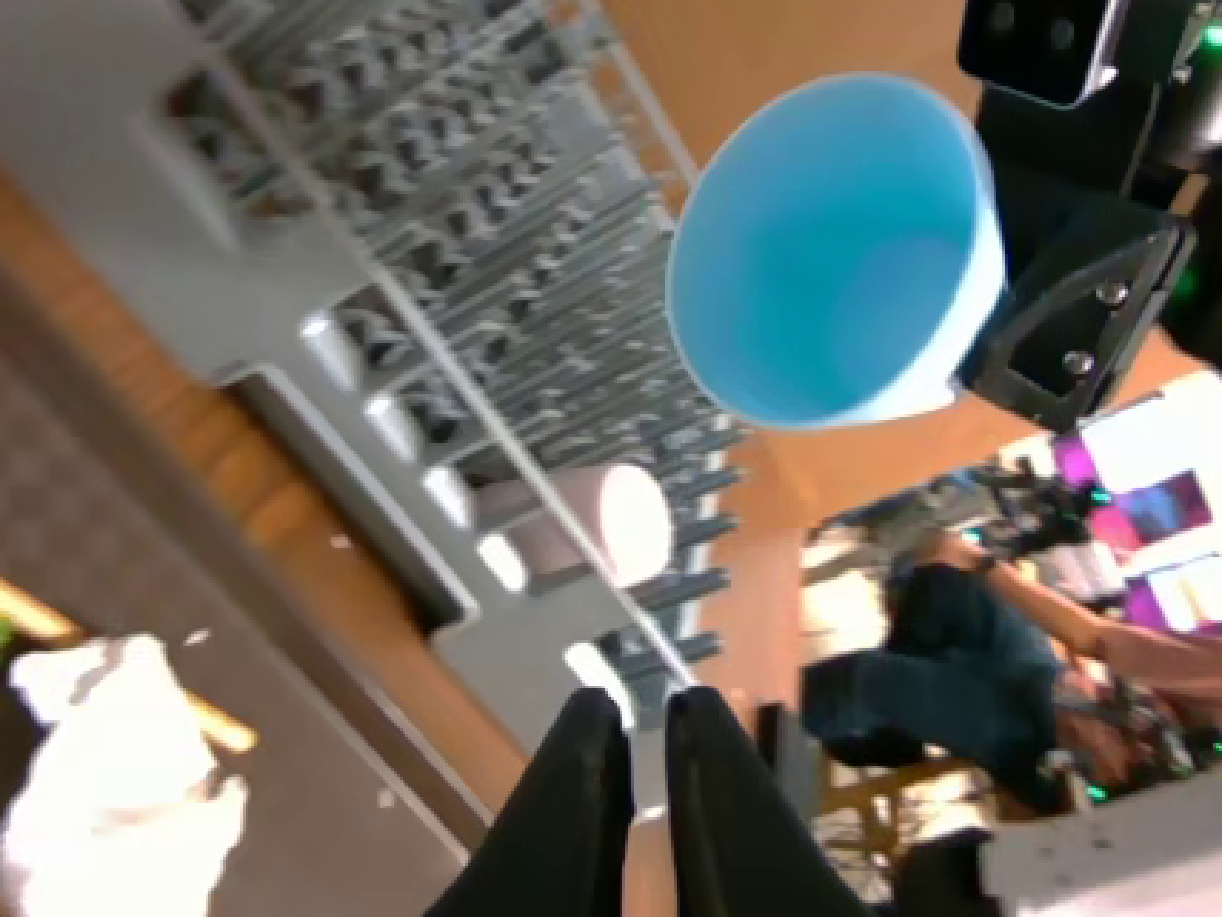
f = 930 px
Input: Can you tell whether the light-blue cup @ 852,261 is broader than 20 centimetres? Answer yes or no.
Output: no
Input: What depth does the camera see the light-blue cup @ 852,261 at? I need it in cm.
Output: 22.1 centimetres
